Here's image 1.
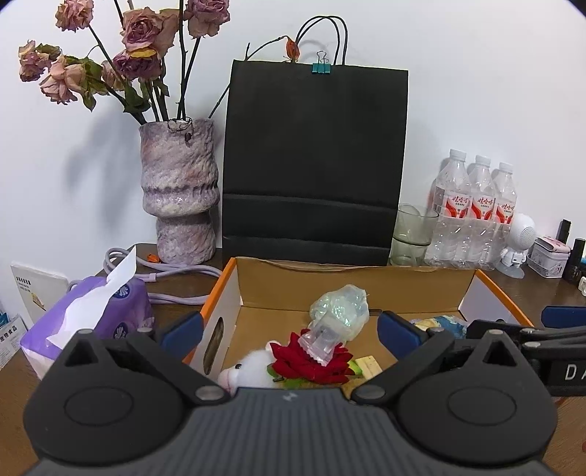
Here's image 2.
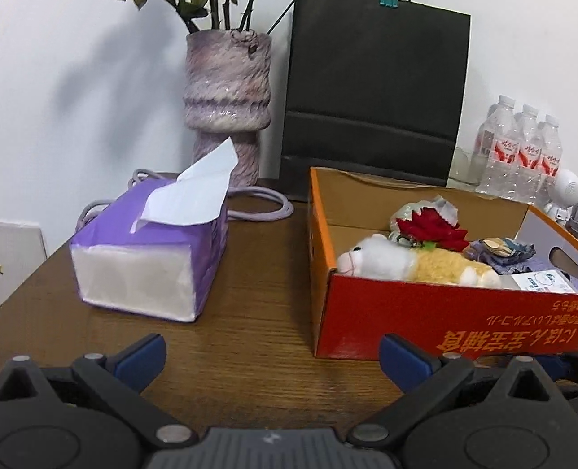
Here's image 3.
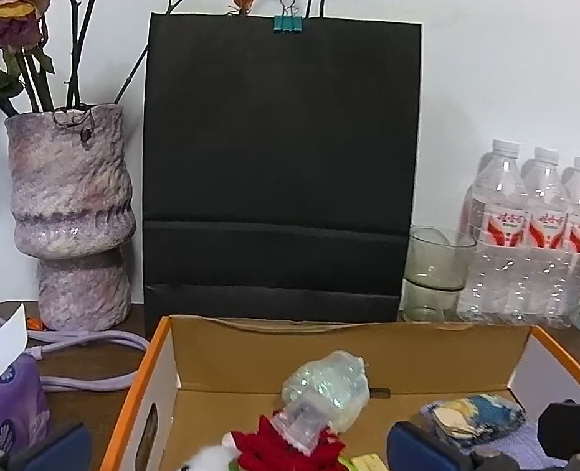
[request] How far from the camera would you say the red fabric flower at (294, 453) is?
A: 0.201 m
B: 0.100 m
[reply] A
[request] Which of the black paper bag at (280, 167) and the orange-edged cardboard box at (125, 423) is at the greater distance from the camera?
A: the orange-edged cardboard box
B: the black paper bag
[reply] B
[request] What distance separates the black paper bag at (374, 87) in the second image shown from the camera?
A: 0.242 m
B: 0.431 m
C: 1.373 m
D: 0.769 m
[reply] B
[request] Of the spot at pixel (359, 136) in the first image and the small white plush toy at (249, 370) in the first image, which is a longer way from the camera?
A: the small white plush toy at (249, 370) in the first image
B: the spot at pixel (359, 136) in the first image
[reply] B
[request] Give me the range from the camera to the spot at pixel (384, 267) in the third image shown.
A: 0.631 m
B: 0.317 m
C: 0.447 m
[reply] C
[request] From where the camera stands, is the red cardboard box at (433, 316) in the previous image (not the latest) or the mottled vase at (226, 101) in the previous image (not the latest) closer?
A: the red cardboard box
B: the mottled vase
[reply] A
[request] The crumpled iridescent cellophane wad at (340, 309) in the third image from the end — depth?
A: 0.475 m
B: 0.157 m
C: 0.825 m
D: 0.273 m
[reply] D
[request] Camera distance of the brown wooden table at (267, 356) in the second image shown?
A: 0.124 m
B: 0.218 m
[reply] B
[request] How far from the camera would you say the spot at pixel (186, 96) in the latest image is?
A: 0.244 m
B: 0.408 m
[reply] B
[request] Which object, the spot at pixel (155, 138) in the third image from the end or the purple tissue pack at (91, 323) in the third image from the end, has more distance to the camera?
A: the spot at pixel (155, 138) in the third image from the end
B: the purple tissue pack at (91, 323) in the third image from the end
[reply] A
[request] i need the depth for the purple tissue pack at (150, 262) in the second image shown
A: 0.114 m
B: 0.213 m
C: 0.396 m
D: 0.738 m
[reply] B
